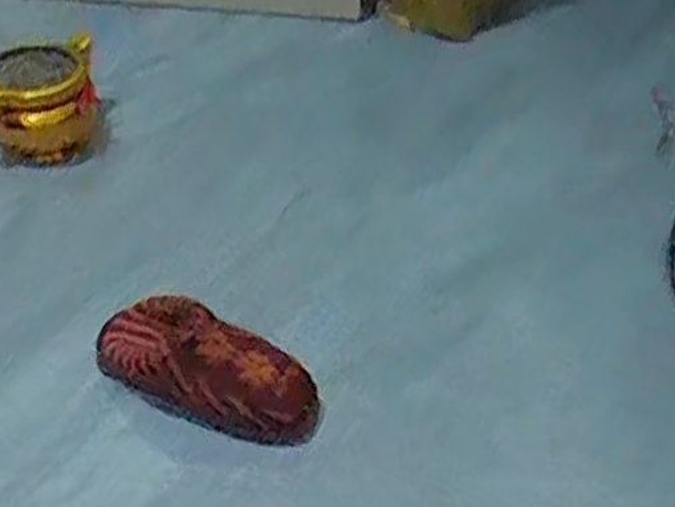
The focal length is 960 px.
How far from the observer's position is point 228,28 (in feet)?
5.83

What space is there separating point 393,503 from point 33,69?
0.77m

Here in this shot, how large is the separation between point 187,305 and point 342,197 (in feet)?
1.67

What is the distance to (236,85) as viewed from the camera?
1803mm

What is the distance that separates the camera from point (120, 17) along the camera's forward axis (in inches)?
67.82

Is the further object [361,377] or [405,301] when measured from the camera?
[405,301]

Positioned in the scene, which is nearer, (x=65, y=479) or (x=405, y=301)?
(x=65, y=479)

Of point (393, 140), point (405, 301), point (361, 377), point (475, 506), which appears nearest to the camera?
point (475, 506)

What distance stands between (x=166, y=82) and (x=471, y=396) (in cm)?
103.9

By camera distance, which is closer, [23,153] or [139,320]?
[139,320]

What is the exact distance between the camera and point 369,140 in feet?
4.99

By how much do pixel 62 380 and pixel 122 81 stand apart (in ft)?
2.79

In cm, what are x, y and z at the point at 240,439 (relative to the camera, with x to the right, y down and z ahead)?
(-9.7, 18.6, 96.0)

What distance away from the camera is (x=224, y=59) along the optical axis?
1.79m

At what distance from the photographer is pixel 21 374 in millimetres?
1041

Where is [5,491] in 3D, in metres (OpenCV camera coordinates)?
(-0.316, 0.227, 0.915)

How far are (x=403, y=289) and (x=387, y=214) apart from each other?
0.424 feet

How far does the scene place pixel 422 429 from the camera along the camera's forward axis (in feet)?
3.17

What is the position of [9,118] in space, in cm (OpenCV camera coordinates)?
(-44.5, -18.3, 130.4)

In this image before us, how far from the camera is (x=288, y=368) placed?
3.208 feet

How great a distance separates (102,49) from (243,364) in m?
0.97

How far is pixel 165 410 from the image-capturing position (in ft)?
3.22

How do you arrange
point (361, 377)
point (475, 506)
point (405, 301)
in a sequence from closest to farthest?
point (475, 506) < point (361, 377) < point (405, 301)
